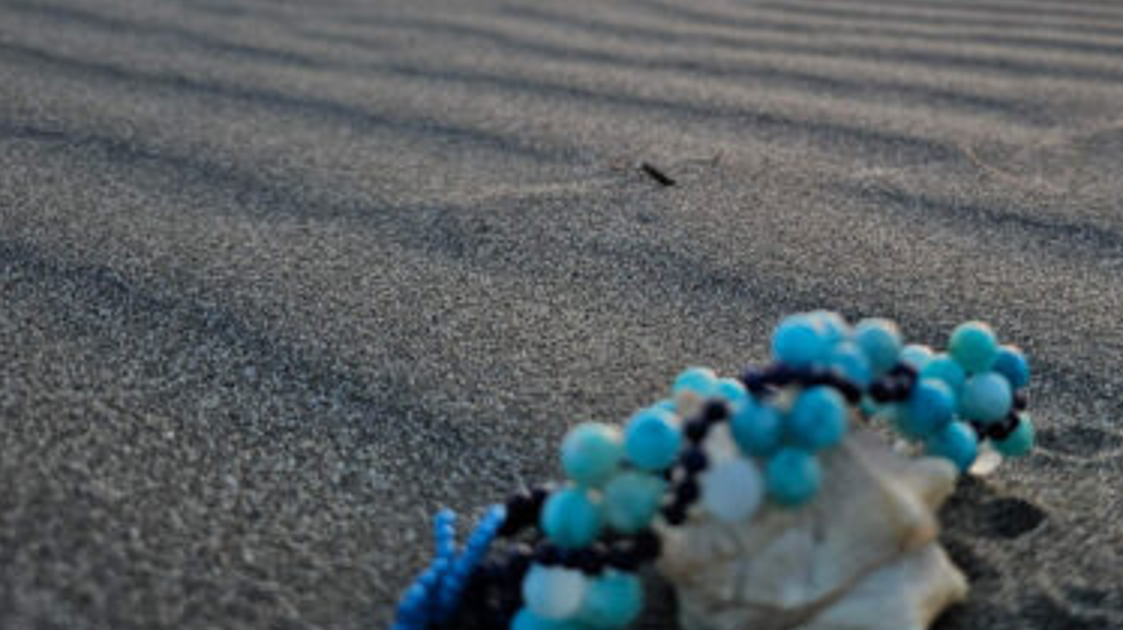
Q1. How far is the white seashell from where the picture was taken?
[A] 72 centimeters
[B] 37 centimeters
[C] 267 centimeters
[D] 138 centimeters
A1. B

Q2. Along the viewing direction, how far away is the beaded bracelet?
[A] 51 centimeters
[B] 36 centimeters
A2. B

Q3. Guess how far the point at (307, 598) is from the lens.
[A] 64 centimeters
[B] 39 centimeters
A3. B

Q4. How far is the point at (334, 610) from me, looking through this camera?
[A] 23 centimeters
[B] 14 centimeters
[C] 64 centimeters
[D] 39 centimeters
A4. D

Q5. Depth of the point at (989, 559) from the viewer?
[A] 69 centimeters
[B] 24 centimeters
[C] 116 centimeters
[D] 41 centimeters
A5. D

